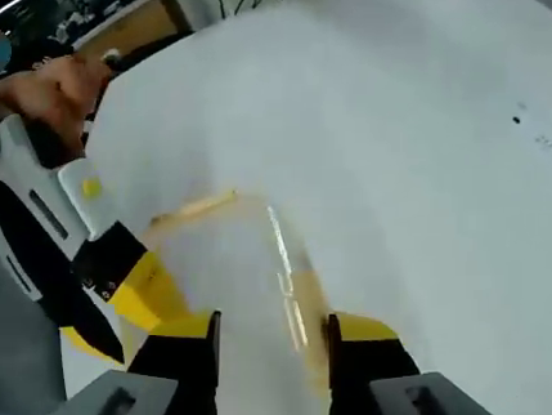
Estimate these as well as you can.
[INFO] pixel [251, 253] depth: 8.6 in
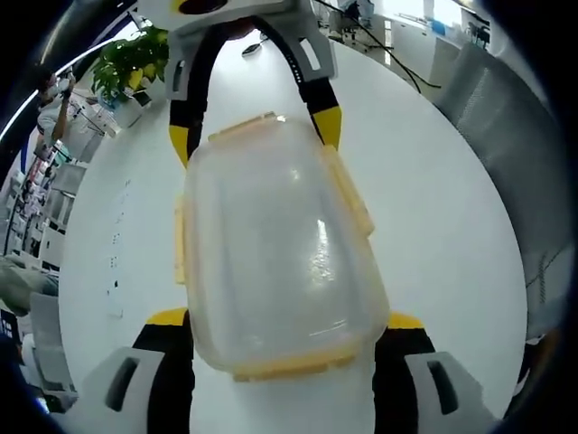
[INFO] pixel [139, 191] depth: 10.3 in
